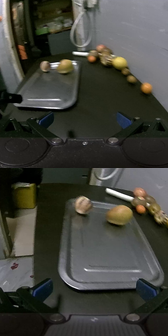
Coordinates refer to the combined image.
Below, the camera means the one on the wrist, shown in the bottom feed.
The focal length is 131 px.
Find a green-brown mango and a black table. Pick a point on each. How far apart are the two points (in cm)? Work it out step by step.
Green-brown mango: at (119, 215), depth ≈ 32.0 cm
Black table: at (47, 231), depth ≈ 27.7 cm
Difference across the image ≈ 17.4 cm
Depth difference = 32.0 − 27.7 = 4.3 cm
Distance = √(difference across the image² + depth difference²) = √(17.4² + 4.3²) = 17.9 cm
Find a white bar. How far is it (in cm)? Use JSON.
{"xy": [118, 194], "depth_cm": 48.9}
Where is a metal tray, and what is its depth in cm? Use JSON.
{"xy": [107, 252], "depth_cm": 27.0}
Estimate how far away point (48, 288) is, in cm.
12.6
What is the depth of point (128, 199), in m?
0.487
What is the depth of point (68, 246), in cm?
24.8
